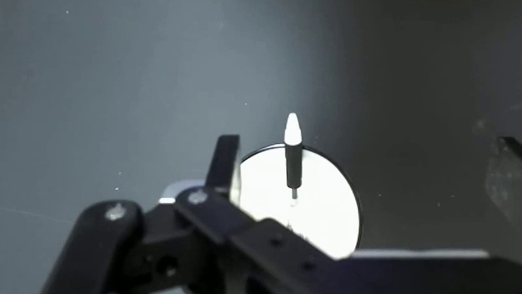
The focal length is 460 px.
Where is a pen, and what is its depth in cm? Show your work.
Position in the image: (293, 165)
Edge pixels: (291, 113), (296, 189)
Apparent size = √((296 − 291)² + (189 − 113)²) = 76 px
Actual size ≈ 5.0 cm
Distance = focal length × actual size / apparent size = 460 × 5.0 / 76 = 30.3 cm
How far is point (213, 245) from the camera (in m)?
0.10
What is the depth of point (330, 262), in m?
0.09
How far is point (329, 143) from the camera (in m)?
0.39
